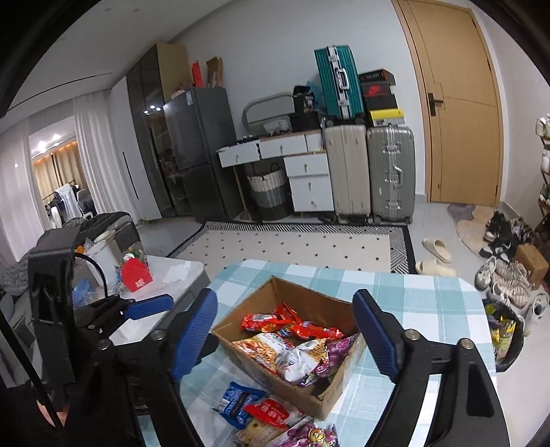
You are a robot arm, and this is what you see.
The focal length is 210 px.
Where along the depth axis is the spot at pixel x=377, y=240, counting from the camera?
I'd estimate 161.4 centimeters.

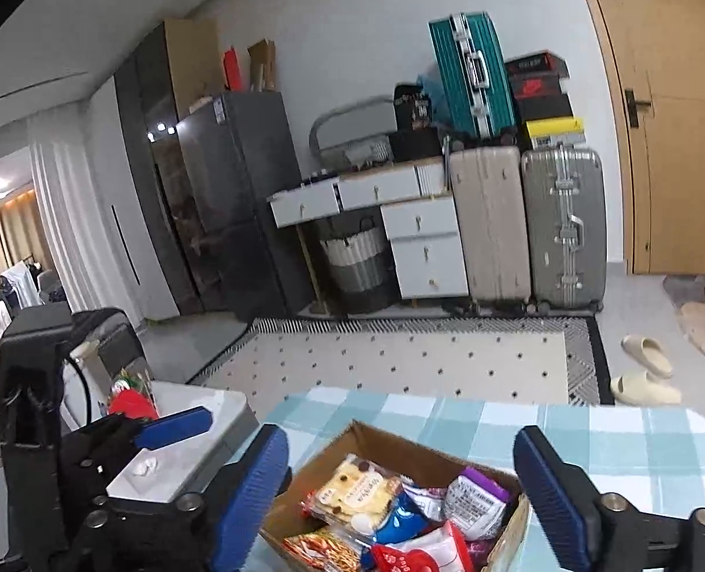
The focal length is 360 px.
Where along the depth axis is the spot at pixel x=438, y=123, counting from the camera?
I'd estimate 187.5 centimeters.

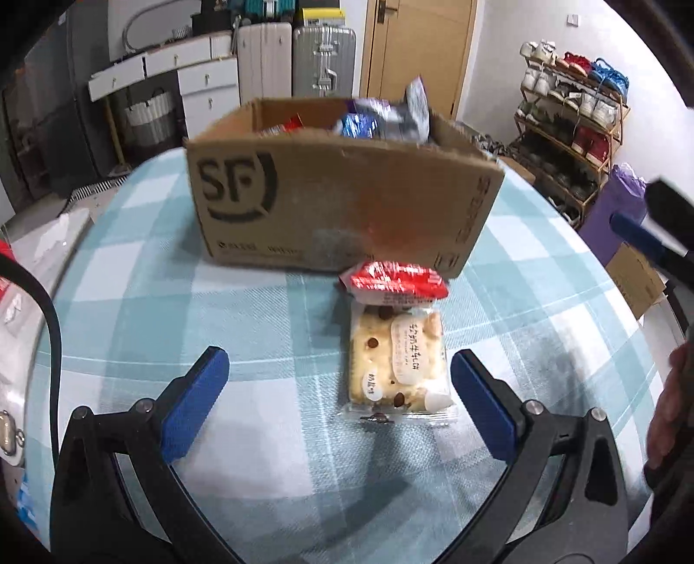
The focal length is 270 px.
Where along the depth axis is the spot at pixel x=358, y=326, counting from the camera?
I'd estimate 19.7 centimeters.

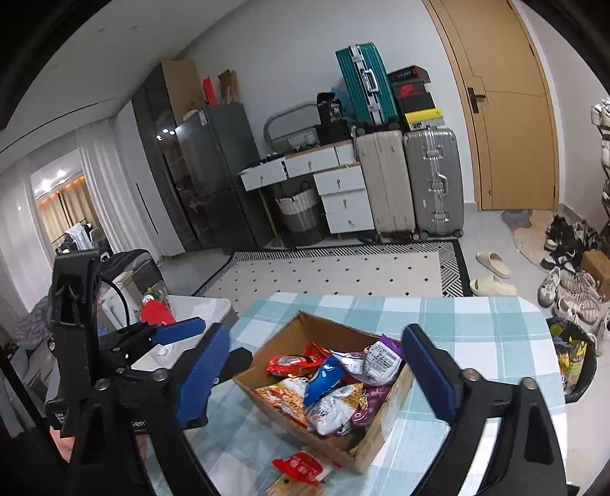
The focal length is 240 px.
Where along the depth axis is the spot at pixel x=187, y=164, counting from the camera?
I'd estimate 220.0 centimeters.

